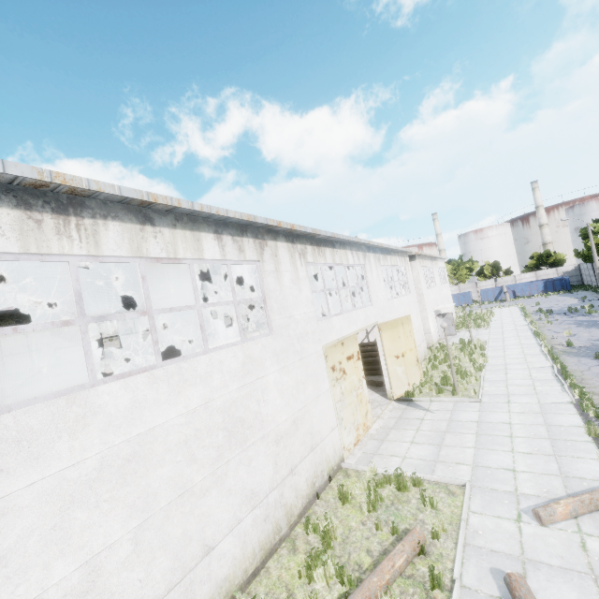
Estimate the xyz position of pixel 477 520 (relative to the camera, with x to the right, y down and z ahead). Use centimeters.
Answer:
(404, 502, 679)

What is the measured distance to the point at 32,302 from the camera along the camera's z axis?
48.9ft

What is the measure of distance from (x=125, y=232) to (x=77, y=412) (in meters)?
3.05

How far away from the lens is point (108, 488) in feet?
14.9

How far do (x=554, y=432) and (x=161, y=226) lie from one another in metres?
12.9

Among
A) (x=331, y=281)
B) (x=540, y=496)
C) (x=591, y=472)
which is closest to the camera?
(x=540, y=496)

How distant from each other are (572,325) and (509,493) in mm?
23232

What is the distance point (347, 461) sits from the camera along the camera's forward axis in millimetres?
10148

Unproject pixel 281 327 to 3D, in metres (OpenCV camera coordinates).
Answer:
(-0.53, 0.80, 8.64)

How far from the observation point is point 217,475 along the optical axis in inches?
240

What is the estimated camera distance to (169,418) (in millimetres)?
5492

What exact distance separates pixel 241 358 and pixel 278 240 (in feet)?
13.0

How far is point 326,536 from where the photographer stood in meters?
6.96

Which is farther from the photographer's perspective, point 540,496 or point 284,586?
point 540,496

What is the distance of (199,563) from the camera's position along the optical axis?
5484mm

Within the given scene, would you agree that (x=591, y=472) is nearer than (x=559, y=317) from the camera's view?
Yes

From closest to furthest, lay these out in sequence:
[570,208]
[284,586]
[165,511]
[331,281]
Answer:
[165,511], [284,586], [331,281], [570,208]

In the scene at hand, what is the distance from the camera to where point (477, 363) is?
17.9 metres

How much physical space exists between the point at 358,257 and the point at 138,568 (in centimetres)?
1283

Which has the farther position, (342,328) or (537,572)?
(342,328)

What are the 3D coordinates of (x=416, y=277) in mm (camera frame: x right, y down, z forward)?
(9793, -1849, 25172)

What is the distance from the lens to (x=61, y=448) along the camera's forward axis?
4160mm

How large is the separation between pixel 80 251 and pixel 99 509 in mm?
3912
